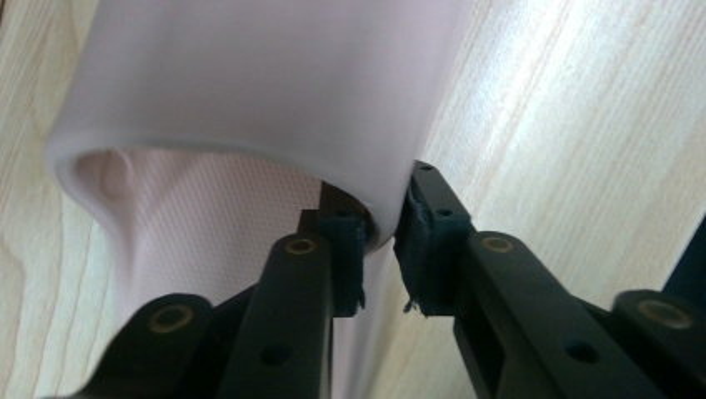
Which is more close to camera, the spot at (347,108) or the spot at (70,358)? The spot at (347,108).
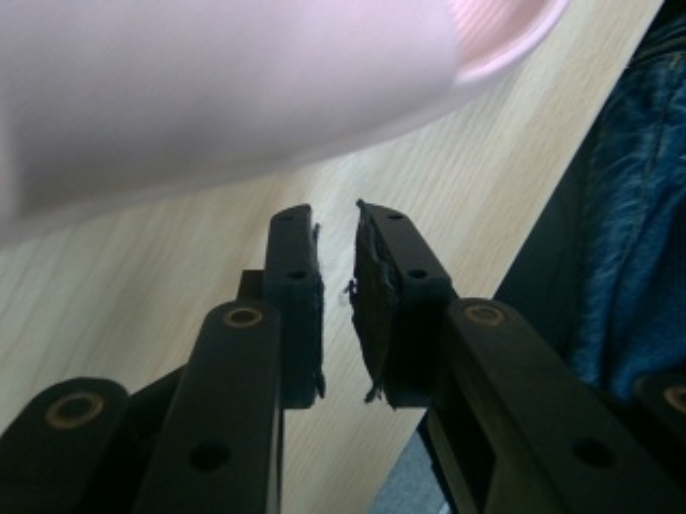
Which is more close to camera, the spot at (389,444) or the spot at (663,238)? The spot at (389,444).
